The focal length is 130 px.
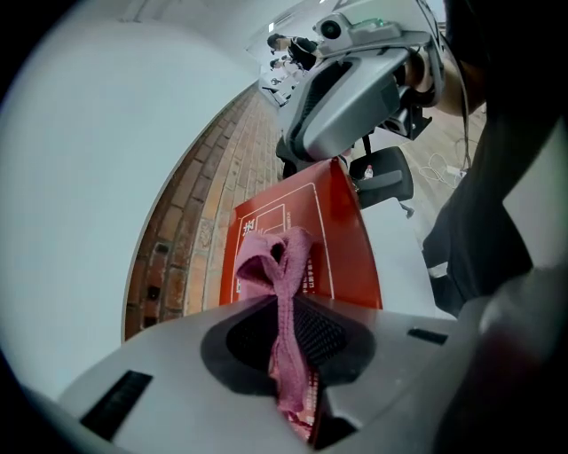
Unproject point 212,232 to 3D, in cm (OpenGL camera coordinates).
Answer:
(-24.4, -1.5, -44.4)

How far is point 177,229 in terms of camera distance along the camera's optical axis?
0.352 meters

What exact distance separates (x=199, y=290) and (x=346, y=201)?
43.2 centimetres

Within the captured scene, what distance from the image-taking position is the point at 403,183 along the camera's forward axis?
2.329ft

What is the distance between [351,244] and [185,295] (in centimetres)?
42.1

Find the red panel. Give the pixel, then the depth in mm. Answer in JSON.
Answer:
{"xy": [342, 238], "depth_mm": 105}

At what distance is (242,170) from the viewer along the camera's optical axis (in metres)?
0.683

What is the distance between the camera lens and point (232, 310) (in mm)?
74

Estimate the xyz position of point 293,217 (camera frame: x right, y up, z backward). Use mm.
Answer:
(12, 12, -145)

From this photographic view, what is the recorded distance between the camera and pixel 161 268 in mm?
282

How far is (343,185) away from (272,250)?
0.091 meters

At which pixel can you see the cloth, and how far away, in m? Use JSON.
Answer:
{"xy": [282, 265], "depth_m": 0.112}

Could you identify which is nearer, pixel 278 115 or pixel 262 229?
pixel 262 229

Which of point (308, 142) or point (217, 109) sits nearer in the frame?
point (308, 142)

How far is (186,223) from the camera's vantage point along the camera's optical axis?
0.380m

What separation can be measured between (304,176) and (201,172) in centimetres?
50.5

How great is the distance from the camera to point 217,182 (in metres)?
0.532

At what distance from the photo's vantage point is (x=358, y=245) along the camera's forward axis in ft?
0.313

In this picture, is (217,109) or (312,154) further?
(217,109)
